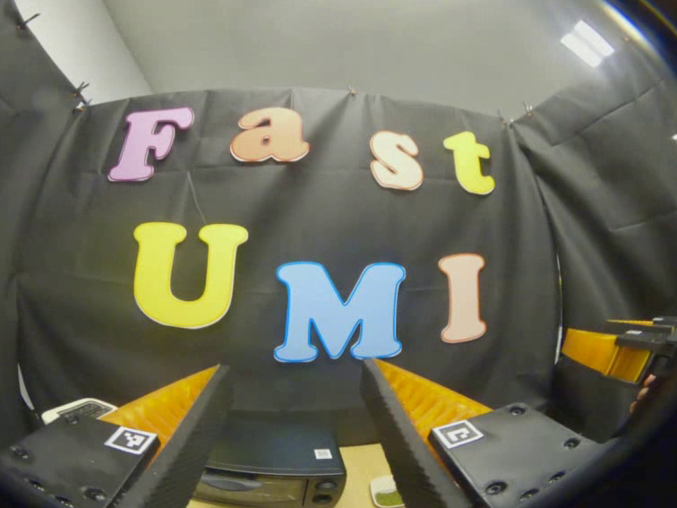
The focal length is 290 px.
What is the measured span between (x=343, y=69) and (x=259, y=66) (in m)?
0.742

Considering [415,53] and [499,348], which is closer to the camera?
[499,348]

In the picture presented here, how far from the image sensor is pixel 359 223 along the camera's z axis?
0.832m

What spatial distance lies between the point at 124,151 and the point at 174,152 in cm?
20.9

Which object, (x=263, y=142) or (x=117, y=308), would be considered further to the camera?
(x=263, y=142)

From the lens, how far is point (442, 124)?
0.988m

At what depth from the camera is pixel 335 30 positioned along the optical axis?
1618 mm

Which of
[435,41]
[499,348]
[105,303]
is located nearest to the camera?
[105,303]

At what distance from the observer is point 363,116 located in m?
0.926

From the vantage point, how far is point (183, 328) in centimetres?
67.5

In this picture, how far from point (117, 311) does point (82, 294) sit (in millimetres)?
148

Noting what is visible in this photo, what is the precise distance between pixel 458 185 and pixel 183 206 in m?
0.914

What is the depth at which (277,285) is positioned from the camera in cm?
75.6

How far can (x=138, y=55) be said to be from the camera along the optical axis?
5.215 ft

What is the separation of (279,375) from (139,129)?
42.18 inches

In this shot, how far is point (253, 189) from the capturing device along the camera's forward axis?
80.2 centimetres

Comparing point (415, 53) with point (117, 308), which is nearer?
point (117, 308)

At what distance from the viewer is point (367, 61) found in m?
1.887

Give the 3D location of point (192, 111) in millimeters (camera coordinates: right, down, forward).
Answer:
(-516, -596, 830)

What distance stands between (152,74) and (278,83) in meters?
1.330

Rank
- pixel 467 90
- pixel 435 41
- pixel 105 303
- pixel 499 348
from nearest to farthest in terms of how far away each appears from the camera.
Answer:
1. pixel 105 303
2. pixel 499 348
3. pixel 435 41
4. pixel 467 90

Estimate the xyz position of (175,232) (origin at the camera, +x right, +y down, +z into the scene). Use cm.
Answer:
(-46.7, -6.6, 73.0)

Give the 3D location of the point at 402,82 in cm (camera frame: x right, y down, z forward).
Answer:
(64.3, -167.0, 206.7)
